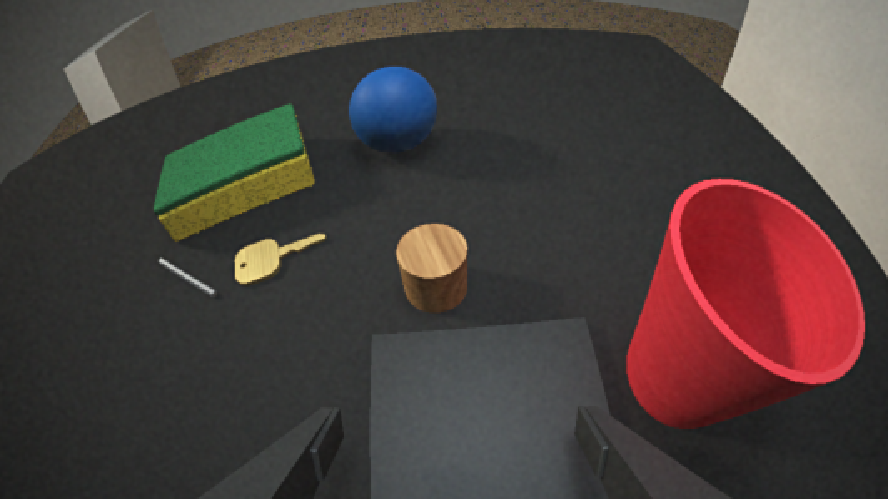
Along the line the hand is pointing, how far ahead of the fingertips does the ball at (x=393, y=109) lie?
11.2 cm
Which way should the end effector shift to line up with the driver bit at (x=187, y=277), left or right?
left
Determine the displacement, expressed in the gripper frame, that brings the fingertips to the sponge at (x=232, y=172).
left 13.2 cm / up 9.4 cm / forward 9.8 cm
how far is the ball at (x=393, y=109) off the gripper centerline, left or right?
left 3.7 cm
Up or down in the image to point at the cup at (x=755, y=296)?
up
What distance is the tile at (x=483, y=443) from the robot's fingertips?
2.1 cm
